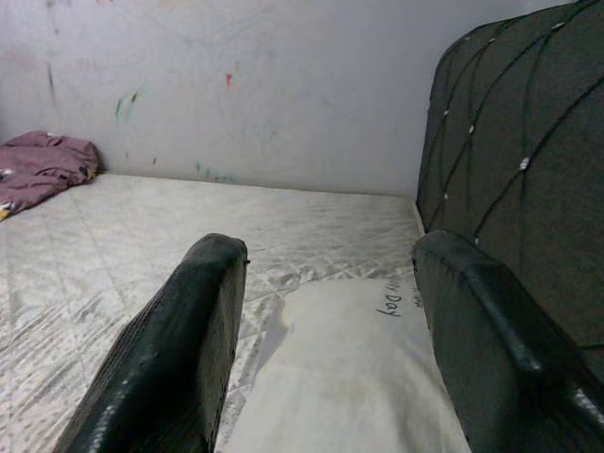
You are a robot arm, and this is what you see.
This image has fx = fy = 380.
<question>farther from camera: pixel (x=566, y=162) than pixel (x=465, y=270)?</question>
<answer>Yep</answer>
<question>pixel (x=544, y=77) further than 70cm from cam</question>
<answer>Nope</answer>
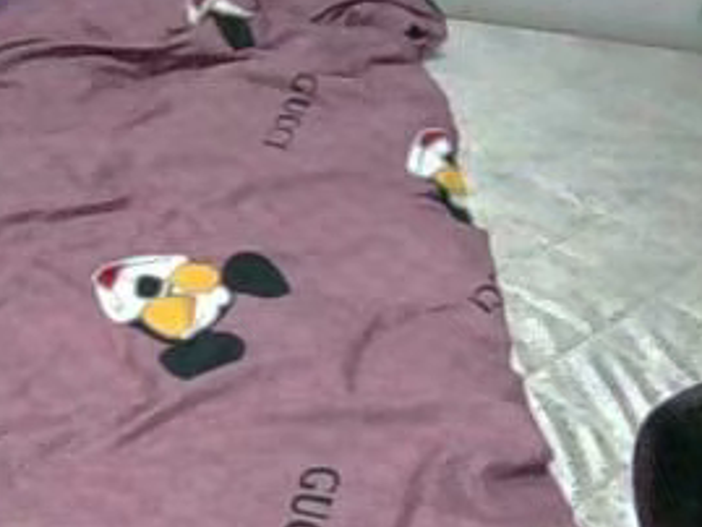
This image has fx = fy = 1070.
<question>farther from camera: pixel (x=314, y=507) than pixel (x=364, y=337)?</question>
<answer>Nope</answer>
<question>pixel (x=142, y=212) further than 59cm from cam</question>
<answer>Yep</answer>
